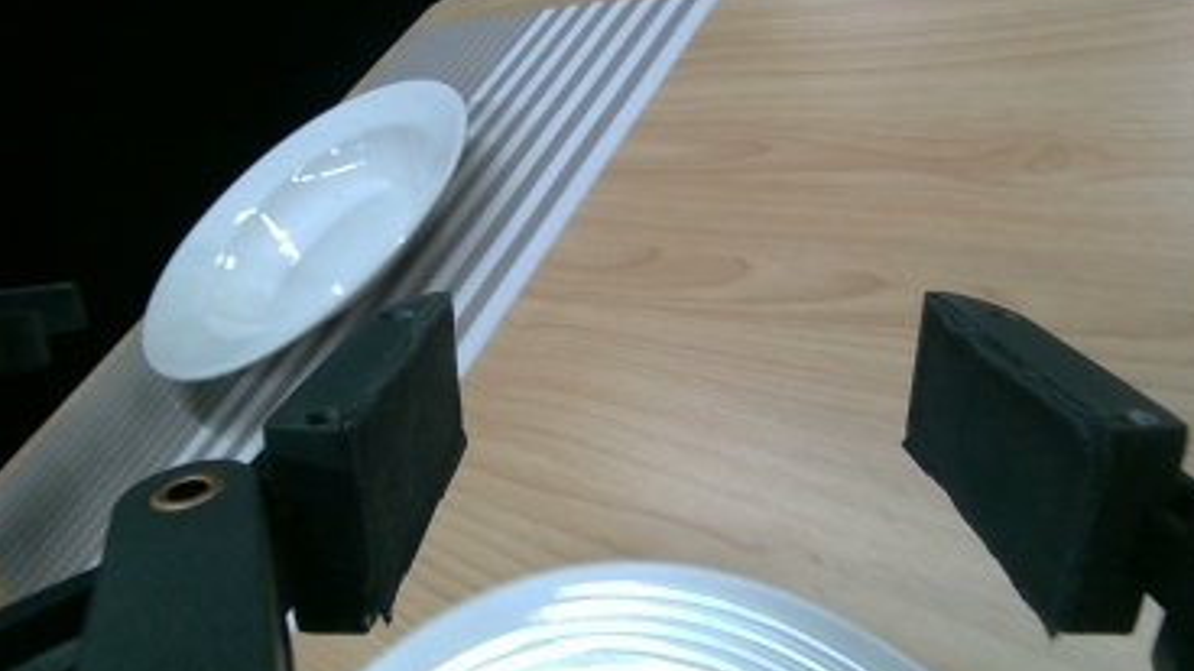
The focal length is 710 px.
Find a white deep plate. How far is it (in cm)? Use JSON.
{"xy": [306, 231], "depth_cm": 42.7}
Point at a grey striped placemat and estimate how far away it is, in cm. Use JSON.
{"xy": [575, 102], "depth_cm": 39.2}
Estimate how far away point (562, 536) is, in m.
0.224
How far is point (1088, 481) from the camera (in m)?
0.067
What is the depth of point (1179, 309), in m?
0.184
